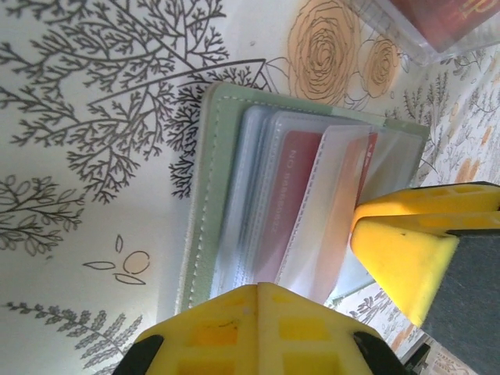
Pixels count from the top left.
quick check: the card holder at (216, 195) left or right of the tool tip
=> left
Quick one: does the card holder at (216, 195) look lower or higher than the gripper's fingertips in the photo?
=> The card holder at (216, 195) is higher in the photo.
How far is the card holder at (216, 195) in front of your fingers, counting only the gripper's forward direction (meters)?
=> Looks like 0.009m.
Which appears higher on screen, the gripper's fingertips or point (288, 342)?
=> The gripper's fingertips are higher in the photo.
